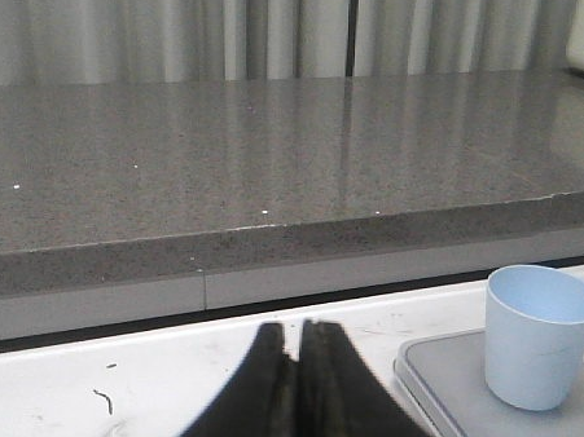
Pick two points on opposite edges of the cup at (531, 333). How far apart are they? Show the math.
Physical span ~ 10.2 cm
Endpoints: (509, 402), (553, 269)
Span in the image = sqrt((553 - 509)**2 + (402 - 269)**2) = 140 px
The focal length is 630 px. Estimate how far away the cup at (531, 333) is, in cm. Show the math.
Depth = focal length * physical span / span in the image = 630 * 10.2 / 140 = 45.9 cm
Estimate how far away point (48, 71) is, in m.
1.104
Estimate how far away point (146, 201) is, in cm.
63.3
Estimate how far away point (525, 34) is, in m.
1.316
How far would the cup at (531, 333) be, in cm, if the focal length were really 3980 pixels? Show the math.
Depth = focal length * physical span / span in the image = 3980 * 10.2 / 140 = 290.0 cm
